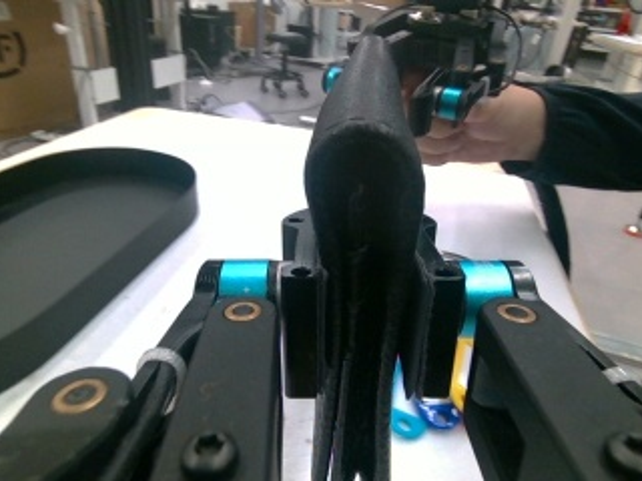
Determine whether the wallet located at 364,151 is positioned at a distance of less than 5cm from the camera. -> Nope.
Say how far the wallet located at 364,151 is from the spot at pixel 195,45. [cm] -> They're about 402.4cm apart.
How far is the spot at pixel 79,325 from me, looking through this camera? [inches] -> The depth is 9.5in.
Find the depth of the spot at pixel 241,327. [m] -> About 0.069m from the camera.
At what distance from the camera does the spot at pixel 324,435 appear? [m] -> The camera is 0.091m from the spot at pixel 324,435.
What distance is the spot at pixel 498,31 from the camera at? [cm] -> Looks like 29.4cm.
